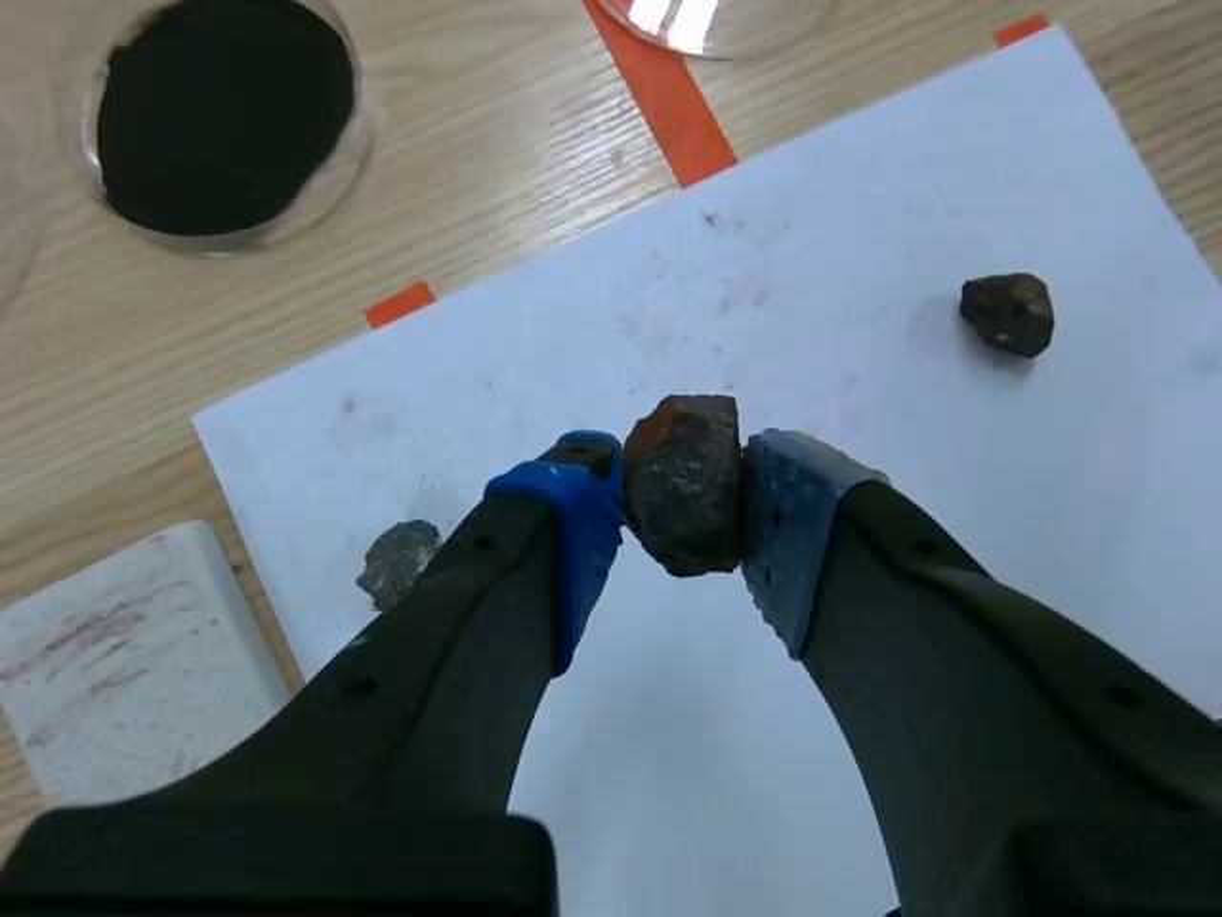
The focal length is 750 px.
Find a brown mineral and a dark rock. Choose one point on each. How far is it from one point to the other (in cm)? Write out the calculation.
Brown mineral: pixel (684, 478), depth ≈ 13.3 cm
Dark rock: pixel (1005, 316), depth ≈ 21.3 cm
Offset in the image plane ≈ 10.9 cm
Depth offset = 21.3 - 13.3 = 8.0 cm
Total distance = sqrt(offset in the image plane^2 + depth offset^2) = sqrt(10.9^2 + 8.0^2) = 13.5 cm
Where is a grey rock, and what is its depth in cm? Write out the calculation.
Location: (398, 562)
Edges: (369, 594), (425, 521)
Size in the image = sqrt((425 - 369)^2 + (594 - 521)^2) = 92 px
True size ≈ 2.3 cm
Distance from the camera = focal length * true size / size in the image = 750 * 2.3 / 92 = 18.7 cm
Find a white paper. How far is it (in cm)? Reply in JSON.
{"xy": [839, 247], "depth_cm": 22.9}
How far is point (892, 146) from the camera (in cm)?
23.5
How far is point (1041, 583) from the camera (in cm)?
21.8
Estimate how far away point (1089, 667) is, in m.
0.075
